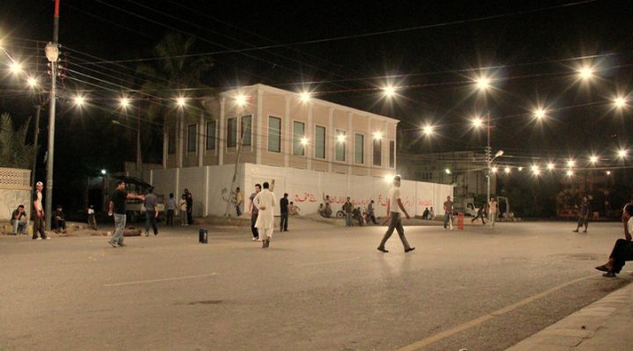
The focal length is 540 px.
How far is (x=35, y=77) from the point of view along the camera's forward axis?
24625 mm

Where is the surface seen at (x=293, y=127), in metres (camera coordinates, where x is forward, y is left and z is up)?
(40.78, 1.76, 3.59)

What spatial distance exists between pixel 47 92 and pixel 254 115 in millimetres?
16944

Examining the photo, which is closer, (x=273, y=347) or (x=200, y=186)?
(x=273, y=347)

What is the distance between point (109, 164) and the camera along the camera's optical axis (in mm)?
47375

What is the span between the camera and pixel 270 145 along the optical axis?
38969 mm

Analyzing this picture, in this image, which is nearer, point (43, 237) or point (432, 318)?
point (432, 318)

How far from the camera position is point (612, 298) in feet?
23.3

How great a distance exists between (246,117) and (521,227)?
19.9 m

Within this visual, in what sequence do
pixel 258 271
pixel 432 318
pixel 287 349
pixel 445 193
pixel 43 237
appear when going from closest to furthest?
pixel 287 349 → pixel 432 318 → pixel 258 271 → pixel 43 237 → pixel 445 193

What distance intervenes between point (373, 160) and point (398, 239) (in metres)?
29.8

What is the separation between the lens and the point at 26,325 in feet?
18.4

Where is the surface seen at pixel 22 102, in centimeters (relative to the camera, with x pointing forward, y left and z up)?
(3812, 2080, 516)

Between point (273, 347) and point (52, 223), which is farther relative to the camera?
point (52, 223)

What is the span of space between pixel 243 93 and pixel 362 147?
13.3 metres

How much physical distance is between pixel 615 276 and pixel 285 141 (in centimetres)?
3143

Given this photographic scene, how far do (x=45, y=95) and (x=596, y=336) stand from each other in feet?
84.5

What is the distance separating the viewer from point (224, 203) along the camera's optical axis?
35750 millimetres

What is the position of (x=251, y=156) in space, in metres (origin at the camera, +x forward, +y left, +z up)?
(38.56, 4.69, 1.38)

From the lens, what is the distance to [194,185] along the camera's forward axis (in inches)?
1515

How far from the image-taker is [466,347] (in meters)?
5.09

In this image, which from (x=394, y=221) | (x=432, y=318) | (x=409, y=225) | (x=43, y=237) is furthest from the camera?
(x=409, y=225)

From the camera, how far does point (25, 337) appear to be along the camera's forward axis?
518 centimetres
